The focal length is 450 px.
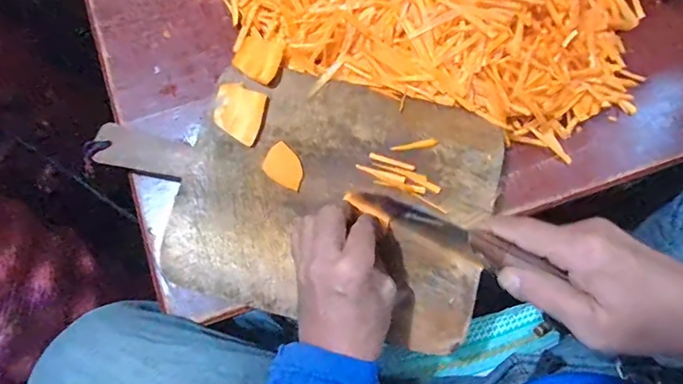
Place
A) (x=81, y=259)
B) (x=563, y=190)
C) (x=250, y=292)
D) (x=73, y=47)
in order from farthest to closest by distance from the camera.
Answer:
(x=73, y=47)
(x=81, y=259)
(x=563, y=190)
(x=250, y=292)

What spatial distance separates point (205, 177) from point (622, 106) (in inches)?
17.18

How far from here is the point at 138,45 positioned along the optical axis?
499 millimetres

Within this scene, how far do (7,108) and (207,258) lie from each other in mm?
336

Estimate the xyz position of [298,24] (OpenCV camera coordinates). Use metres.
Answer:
(-0.045, -0.175, 0.475)

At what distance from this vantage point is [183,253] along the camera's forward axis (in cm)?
42.3

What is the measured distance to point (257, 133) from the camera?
44.0cm

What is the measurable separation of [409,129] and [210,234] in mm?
217

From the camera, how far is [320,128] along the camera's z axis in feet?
1.472

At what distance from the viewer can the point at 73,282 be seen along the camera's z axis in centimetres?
49.5

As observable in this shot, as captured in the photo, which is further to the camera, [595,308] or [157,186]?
[157,186]

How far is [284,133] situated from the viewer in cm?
44.9

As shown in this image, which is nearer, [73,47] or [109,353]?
[109,353]

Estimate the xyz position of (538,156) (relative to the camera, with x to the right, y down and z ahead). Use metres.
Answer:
(0.204, -0.036, 0.467)

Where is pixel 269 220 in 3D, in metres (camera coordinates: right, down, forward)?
(-0.068, 0.027, 0.429)

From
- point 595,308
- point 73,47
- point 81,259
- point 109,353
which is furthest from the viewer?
point 73,47

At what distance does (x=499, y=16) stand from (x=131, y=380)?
0.445m

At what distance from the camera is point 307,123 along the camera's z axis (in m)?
0.450

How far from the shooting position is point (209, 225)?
1.412 ft

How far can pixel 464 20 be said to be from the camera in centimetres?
42.4

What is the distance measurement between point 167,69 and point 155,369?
12.03 inches

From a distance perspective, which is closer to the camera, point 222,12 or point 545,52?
point 545,52

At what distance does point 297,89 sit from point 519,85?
21.9cm
